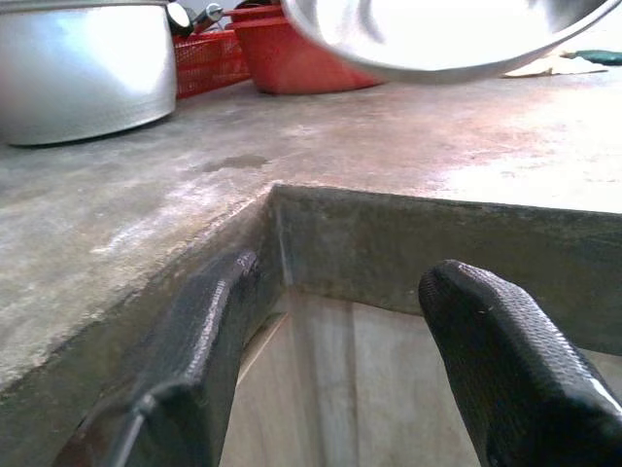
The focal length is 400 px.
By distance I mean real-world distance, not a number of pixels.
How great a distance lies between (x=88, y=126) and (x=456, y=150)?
33.2 centimetres

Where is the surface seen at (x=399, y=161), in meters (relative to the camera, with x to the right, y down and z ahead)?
(0.054, -0.043, 0.252)

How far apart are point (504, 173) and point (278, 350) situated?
0.18 metres

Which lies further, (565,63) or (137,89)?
(565,63)

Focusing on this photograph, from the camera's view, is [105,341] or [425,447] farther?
[425,447]

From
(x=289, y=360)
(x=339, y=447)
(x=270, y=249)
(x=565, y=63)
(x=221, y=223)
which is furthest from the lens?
(x=565, y=63)

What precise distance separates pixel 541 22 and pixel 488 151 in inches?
3.33

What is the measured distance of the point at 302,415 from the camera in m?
0.33

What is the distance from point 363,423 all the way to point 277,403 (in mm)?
109

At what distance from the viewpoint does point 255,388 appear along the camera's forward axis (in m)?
0.25

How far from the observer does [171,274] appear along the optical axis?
16.5 centimetres

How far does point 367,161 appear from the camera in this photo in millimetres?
257

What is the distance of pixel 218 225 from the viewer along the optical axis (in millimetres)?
195

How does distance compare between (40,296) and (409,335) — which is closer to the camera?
(40,296)

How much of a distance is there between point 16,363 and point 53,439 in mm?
28

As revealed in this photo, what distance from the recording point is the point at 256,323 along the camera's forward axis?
9.44 inches

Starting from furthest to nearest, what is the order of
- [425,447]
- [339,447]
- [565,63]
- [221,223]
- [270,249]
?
[565,63]
[339,447]
[425,447]
[270,249]
[221,223]

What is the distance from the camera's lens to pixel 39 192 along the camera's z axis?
0.862 ft

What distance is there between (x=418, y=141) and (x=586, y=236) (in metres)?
0.14

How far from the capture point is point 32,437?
0.12 metres

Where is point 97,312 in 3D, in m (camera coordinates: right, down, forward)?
(-0.076, 0.029, 0.138)

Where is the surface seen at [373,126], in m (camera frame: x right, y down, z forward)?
(0.051, -0.088, 0.340)

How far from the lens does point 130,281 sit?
0.15m
